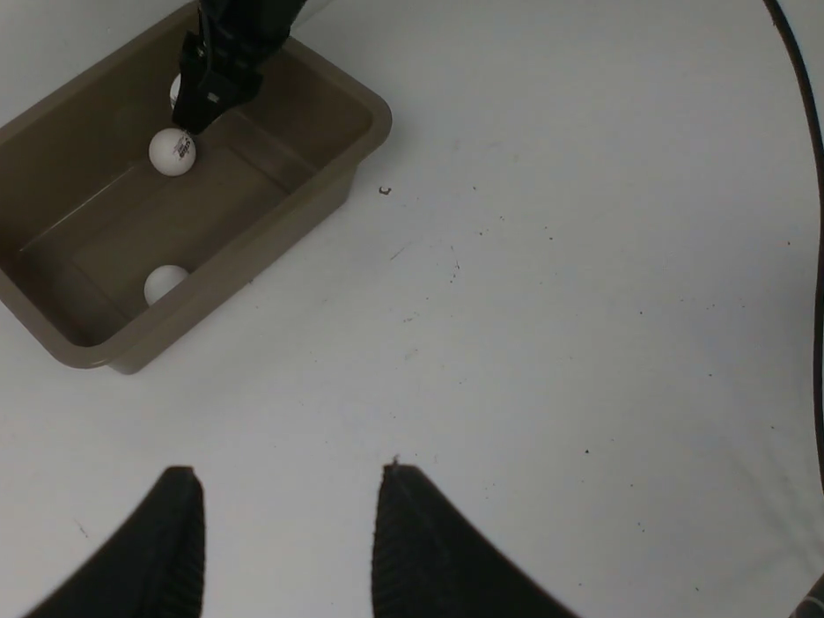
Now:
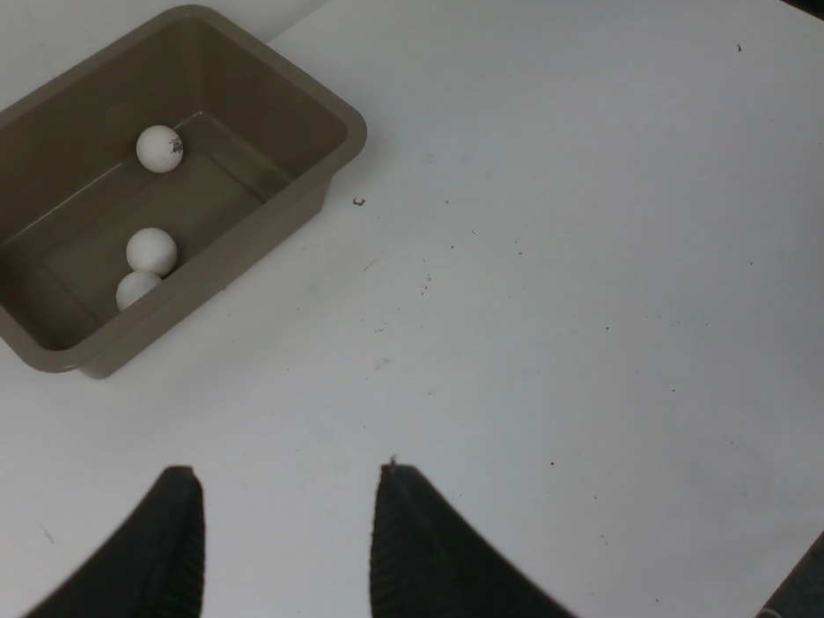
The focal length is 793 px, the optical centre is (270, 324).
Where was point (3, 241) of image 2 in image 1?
[31, 239]
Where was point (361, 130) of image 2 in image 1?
[386, 118]
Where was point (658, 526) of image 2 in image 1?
[696, 514]
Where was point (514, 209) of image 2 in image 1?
[544, 194]
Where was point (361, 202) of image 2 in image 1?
[387, 190]
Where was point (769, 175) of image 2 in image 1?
[807, 153]
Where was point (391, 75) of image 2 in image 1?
[415, 61]
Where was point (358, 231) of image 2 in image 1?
[385, 221]
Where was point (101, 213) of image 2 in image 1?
[127, 209]
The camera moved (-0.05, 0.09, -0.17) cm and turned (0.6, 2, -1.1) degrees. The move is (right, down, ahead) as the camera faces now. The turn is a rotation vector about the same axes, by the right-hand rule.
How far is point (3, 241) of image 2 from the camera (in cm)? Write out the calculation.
In image 1: (31, 239)
Lens distortion: small
With the camera's turn undone = (31, 239) rotated by (-0.6, -2, 1.1) degrees = (2, 242)
Parallax in x = 2 − 3 = -1 px, too small to triangulate
Depth by eye ≈ 66.6 cm
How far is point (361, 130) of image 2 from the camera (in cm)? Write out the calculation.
In image 1: (386, 118)
Lens distortion: small
With the camera's turn undone = (386, 118) rotated by (-0.6, -2, 1.1) degrees = (361, 130)
Parallax in x = 361 − 361 = 0 px, too small to triangulate
Depth by eye ≈ 58.4 cm
